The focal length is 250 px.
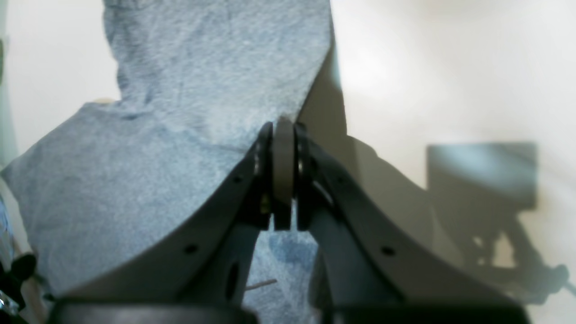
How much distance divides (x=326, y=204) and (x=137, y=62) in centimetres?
22.9

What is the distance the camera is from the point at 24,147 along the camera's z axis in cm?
37.9

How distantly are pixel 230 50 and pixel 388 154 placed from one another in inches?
5.25

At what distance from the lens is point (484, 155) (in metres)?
0.124

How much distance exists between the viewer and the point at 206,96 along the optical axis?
0.647 ft

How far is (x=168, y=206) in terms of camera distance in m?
0.240

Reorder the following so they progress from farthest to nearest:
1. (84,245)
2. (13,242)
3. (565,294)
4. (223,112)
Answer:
(13,242) > (84,245) > (223,112) > (565,294)

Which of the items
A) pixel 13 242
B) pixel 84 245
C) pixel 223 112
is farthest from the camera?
pixel 13 242

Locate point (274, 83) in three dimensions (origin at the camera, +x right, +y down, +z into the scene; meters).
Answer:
(-0.010, -0.054, 0.170)

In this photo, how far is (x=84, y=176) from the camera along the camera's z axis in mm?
305

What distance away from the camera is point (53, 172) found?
34.6cm

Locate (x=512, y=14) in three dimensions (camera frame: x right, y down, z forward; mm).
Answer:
(102, -68, 111)

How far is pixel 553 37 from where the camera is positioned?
106 mm

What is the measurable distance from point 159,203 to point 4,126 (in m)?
0.401

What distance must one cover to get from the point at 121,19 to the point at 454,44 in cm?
26.1

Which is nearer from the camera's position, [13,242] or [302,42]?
[302,42]

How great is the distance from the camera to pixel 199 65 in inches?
7.72

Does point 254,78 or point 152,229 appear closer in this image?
point 254,78

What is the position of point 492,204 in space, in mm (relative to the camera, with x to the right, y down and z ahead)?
(104, 22, 125)

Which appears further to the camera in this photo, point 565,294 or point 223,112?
point 223,112

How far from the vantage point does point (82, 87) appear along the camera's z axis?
280mm

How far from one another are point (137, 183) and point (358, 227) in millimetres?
263

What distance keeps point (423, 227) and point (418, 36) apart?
10.5 cm
